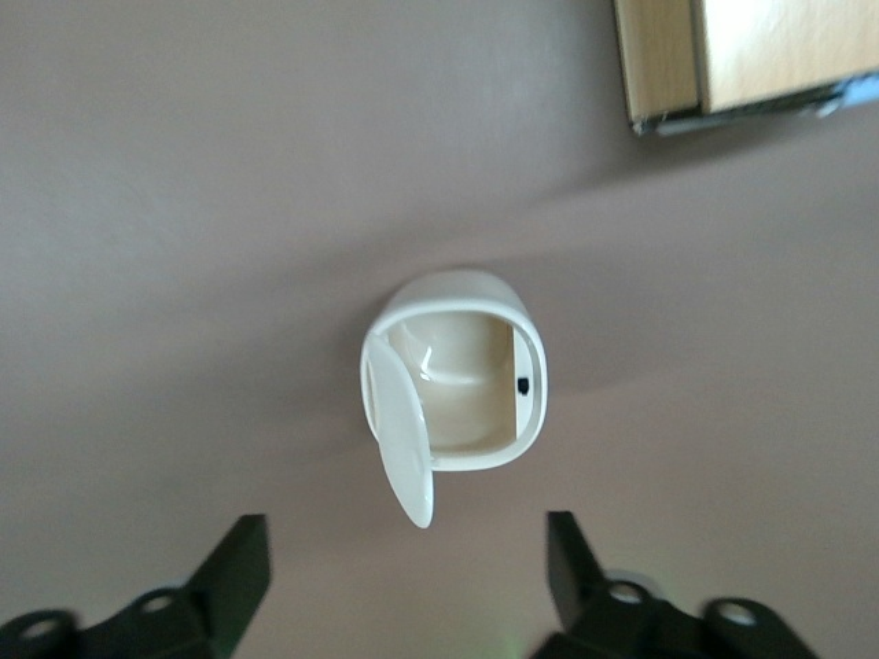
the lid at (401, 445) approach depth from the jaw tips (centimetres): 22.1
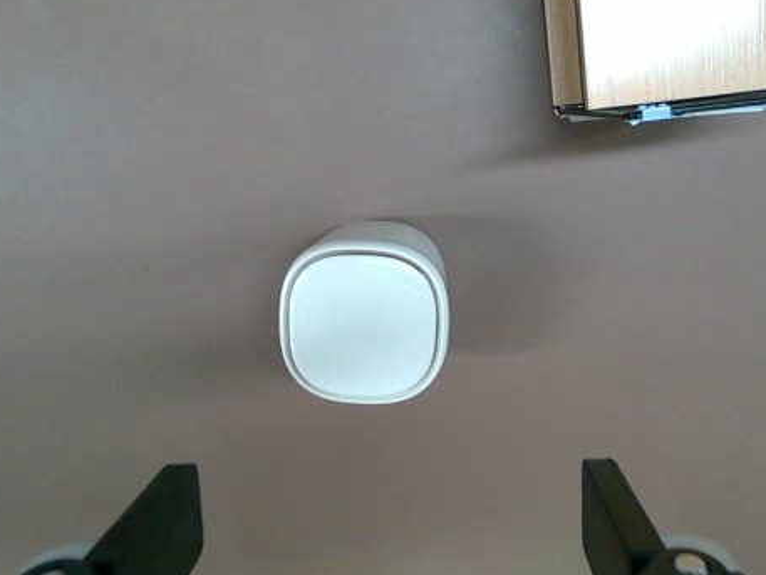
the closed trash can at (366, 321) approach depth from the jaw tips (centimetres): 34.5
